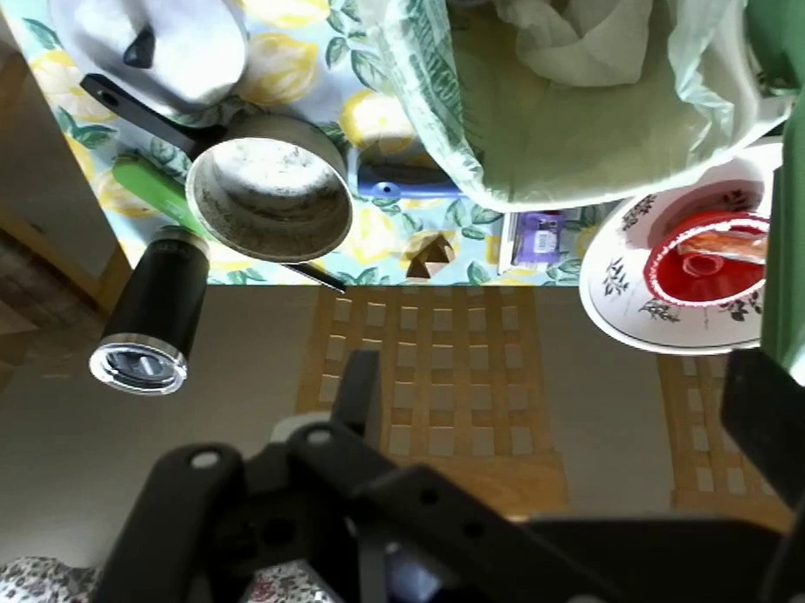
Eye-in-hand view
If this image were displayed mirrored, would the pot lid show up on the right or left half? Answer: right
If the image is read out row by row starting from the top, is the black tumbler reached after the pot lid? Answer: yes
